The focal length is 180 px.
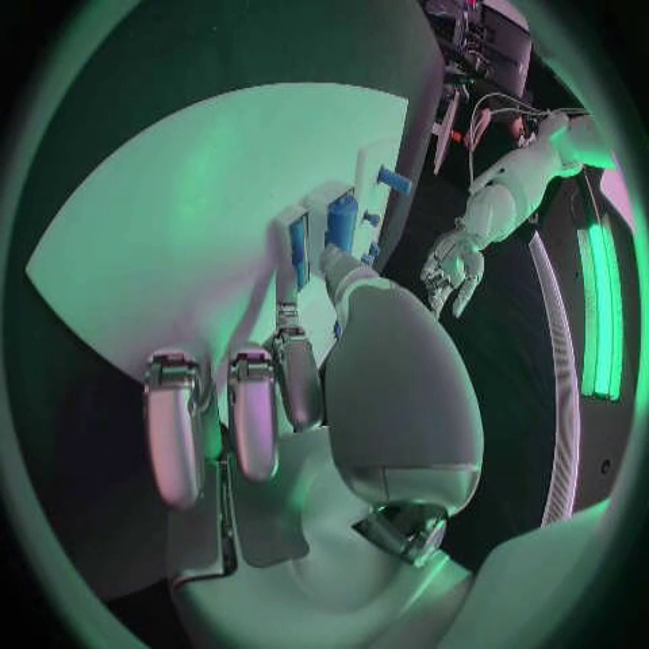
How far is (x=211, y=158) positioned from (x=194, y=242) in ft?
0.112

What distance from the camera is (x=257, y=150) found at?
7.9cm

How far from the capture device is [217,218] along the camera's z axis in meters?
0.080

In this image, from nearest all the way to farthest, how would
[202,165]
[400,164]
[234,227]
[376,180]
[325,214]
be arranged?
1. [202,165]
2. [234,227]
3. [325,214]
4. [376,180]
5. [400,164]

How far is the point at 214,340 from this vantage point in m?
0.113

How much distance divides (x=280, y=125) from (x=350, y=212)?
0.235 ft

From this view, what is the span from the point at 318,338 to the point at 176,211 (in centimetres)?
25.4

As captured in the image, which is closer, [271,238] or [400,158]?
[271,238]

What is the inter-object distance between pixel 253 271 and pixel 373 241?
0.265m

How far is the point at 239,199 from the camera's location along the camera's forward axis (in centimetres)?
8.6

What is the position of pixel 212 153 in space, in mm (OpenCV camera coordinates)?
(-50, -63, 62)

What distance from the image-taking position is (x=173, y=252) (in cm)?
6.8

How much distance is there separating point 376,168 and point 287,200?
14.9 centimetres

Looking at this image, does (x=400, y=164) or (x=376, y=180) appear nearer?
(x=376, y=180)

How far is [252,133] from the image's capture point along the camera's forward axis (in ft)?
0.233

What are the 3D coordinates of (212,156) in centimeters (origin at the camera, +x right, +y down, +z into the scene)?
(-5.0, -6.3, 6.2)

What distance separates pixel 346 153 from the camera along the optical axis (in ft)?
0.460

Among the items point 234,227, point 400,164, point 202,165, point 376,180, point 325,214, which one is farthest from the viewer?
point 400,164

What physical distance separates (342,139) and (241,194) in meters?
0.103

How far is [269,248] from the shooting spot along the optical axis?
12.2 cm

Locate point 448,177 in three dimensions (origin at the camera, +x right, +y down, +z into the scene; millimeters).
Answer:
(1452, -1329, 1515)

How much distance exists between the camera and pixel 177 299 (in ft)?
0.259

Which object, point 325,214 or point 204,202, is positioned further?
point 325,214
